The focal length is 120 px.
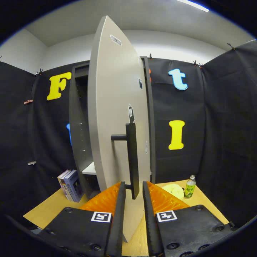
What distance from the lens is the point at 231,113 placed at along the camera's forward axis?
0.71 m

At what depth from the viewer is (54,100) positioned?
967mm

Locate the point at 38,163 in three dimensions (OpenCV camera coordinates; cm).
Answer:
(-91.1, 38.8, 86.9)

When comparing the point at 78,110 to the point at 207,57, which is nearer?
the point at 78,110

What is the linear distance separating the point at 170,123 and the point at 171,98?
0.922ft

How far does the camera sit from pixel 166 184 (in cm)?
85.9

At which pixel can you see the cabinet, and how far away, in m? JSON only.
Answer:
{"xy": [79, 132], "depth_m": 0.576}

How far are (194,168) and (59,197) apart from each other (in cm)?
134.0

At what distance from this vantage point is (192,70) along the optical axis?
1059mm

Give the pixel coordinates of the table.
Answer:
[45,210]

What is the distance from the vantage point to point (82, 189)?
69.7 centimetres

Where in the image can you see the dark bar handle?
(132,157)

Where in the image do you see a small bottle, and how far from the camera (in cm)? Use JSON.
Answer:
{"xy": [190, 186], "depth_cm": 58.9}

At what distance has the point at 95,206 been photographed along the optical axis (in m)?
0.08

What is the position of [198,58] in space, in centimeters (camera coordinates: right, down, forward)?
(91.4, -108.8, 107.3)

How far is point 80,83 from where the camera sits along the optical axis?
59.7 centimetres

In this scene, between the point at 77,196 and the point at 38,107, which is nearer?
the point at 77,196

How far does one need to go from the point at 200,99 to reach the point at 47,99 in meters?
1.60

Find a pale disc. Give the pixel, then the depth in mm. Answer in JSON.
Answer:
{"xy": [173, 191], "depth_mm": 651}

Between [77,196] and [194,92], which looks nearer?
[77,196]

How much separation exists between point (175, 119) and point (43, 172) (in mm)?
1474

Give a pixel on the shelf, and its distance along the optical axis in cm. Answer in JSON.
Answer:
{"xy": [89, 169], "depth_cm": 54.5}

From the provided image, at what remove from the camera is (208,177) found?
3.051ft
